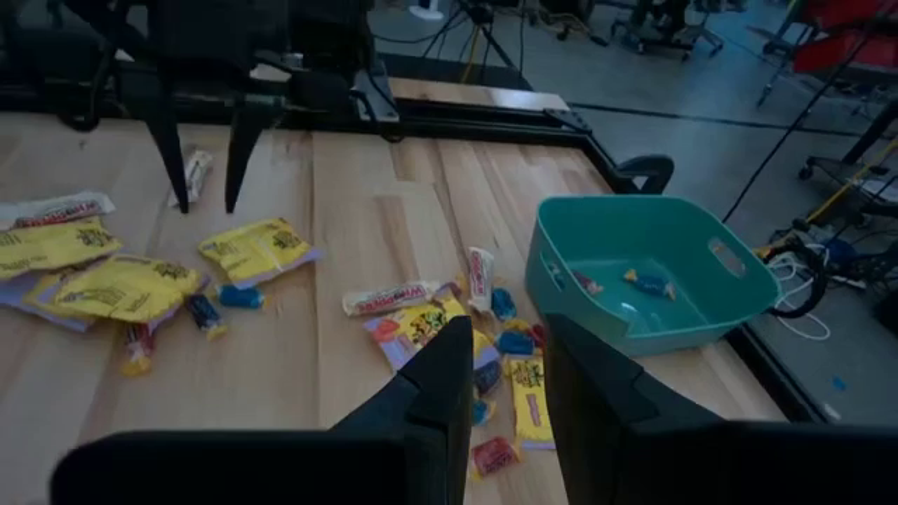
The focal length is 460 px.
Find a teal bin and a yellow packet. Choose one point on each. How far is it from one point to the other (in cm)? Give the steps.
Teal bin: pixel (604, 236), depth ≈ 47.5 cm
Yellow packet: pixel (42, 247), depth ≈ 33.8 cm
Gap in the image plane ≈ 46.4 cm
Depth gap = 47.5 - 33.8 = 13.7 cm
Distance = √(gap in the image plane² + depth gap²) = √(46.4² + 13.7²) = 48.4 cm
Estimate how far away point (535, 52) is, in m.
3.614
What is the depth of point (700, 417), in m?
0.061
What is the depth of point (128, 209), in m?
0.410
